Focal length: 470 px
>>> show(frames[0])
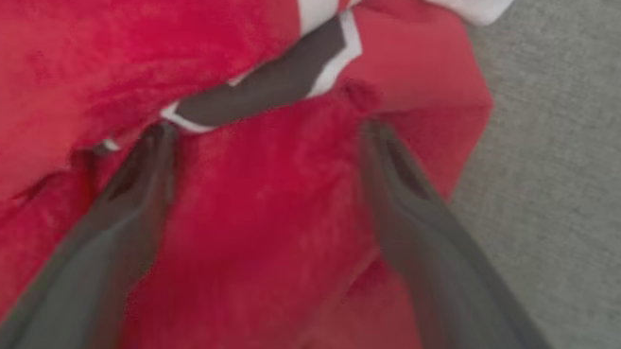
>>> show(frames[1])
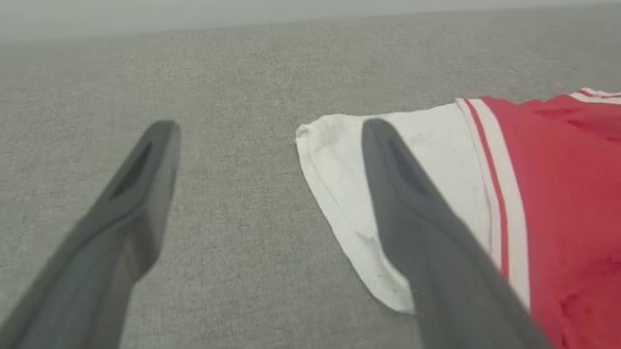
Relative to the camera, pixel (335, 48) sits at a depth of 39.4 cm.
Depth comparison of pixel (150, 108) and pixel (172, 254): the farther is pixel (150, 108).
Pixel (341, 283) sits 23.9 cm from the camera.
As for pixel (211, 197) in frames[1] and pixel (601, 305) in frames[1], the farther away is pixel (211, 197) in frames[1].
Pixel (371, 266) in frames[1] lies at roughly 24.4 cm from the camera.
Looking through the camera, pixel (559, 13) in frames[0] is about 12.1 cm away.
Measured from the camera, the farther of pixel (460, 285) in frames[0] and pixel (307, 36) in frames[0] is pixel (307, 36) in frames[0].
